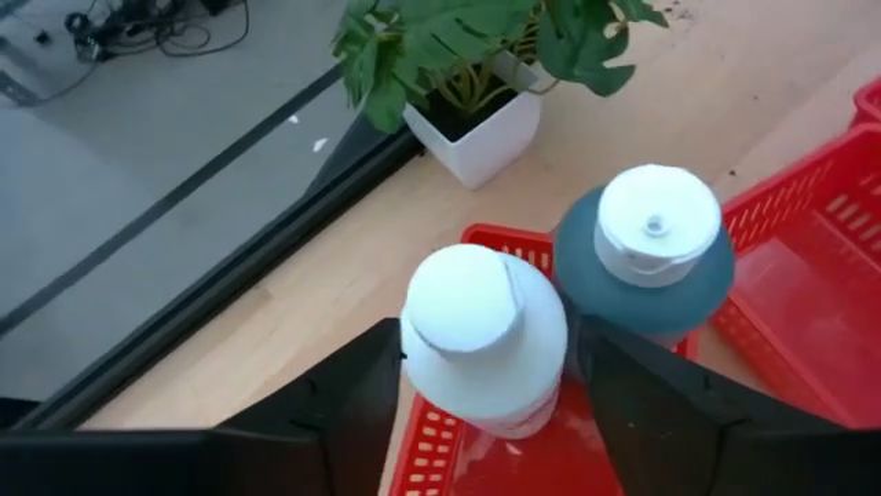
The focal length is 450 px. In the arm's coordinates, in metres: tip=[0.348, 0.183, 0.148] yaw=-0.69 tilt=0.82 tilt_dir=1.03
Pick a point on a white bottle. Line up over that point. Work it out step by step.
White bottle: pixel (482, 316)
Going straight down, the gripper lands at: (485, 330)
Offset right in the image ≈ 0.000 m
Offset up in the image ≈ 0.001 m
Image right, in the arm's axes = (cos(yaw), sin(yaw)) = (cos(-0.69), sin(-0.69)) = (0.771, -0.637)
Image up, in the arm's axes = (-sin(yaw), cos(yaw)) = (0.637, 0.771)
Move = offset right · image right + offset up · image up = 0.000 · (0.771, -0.637) + 0.001 · (0.637, 0.771) = (0.001, 0.001) m
New position = tip + move = (0.348, 0.183) + (0.001, 0.001) = (0.349, 0.184) m
Distance to move = √(0.001² + 0.001²) = 0.001 m
Lined up before moving (within 0.02 m)? 0.001 < 0.02, so yes
